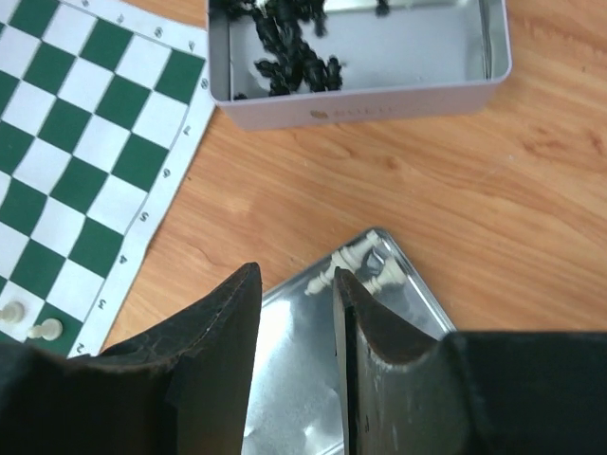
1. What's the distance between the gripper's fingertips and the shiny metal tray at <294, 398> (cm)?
Approx. 17 cm
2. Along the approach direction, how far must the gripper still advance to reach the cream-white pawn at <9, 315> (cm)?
Approx. 6 cm
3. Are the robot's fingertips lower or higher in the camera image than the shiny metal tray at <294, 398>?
Higher
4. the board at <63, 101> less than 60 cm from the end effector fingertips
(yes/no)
Yes
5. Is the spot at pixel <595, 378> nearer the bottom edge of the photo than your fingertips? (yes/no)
Yes
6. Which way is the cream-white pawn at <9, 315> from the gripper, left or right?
Left
